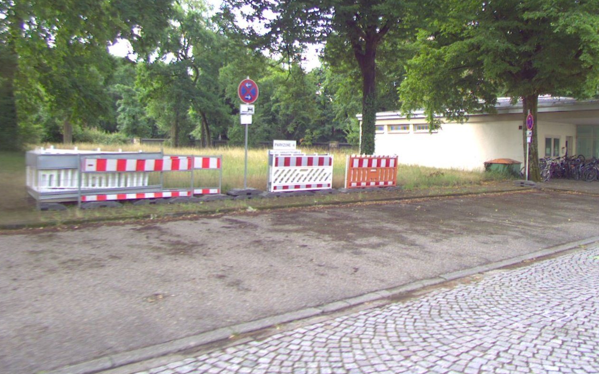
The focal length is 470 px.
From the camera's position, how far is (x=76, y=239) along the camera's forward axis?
7.32 meters

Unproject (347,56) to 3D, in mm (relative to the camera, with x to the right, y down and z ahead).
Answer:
(1614, -4196, 15445)

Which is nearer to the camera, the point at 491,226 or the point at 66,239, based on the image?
the point at 66,239

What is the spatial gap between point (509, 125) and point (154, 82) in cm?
4391

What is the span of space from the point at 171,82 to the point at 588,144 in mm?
45356

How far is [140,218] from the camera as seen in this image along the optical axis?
9.04 meters

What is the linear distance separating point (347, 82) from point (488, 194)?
5.98 metres

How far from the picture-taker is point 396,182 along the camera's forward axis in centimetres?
1581

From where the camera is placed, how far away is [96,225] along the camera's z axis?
841 cm

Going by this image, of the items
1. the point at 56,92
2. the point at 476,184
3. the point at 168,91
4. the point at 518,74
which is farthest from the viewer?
the point at 168,91

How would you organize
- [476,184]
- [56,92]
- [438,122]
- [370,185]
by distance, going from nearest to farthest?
[370,185]
[476,184]
[438,122]
[56,92]

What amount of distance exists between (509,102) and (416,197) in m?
17.3

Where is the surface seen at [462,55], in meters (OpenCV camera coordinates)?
(7.29, -5.64, 20.34)

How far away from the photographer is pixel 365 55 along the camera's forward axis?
14.9 meters

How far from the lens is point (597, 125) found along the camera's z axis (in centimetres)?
2709

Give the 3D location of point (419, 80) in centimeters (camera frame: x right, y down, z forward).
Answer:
(573, -488, 2186)

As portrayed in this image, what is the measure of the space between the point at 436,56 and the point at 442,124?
32.0 ft

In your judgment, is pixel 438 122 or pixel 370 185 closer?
pixel 370 185

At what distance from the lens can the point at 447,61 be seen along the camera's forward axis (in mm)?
20373

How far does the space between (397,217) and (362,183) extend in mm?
4177

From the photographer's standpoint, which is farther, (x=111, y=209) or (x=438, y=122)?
(x=438, y=122)

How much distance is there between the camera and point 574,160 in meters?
23.3

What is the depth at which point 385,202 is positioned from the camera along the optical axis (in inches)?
496
